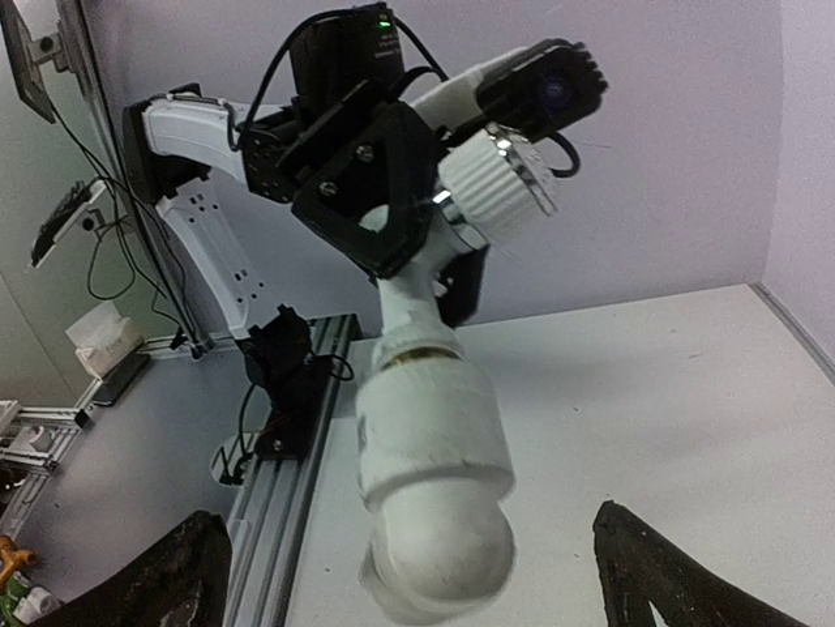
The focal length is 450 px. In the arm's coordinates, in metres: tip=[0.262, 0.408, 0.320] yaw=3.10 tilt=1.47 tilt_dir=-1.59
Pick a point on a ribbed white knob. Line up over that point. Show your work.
Ribbed white knob: pixel (497, 176)
Spot straight below the gripper: (417, 539)
Offset right in the image ≈ 0.035 m
Offset up in the image ≈ 0.087 m
Image right, in the arm's axes = (cos(yaw), sin(yaw)) = (cos(3.10), sin(3.10)) = (-0.999, 0.042)
Image up, in the arm's axes = (-sin(yaw), cos(yaw)) = (-0.042, -0.999)
Move = offset right * image right + offset up * image up = 0.035 * (-0.999, 0.042) + 0.087 * (-0.042, -0.999) = (-0.039, -0.085) m
Goal = tip + move = (0.262, 0.408) + (-0.039, -0.085) = (0.223, 0.323) m
Distance to move = sqrt((-0.039)^2 + (-0.085)^2) = 0.094 m
Lined up to begin with (within 0.02 m)? 0.094 >= 0.02, so no
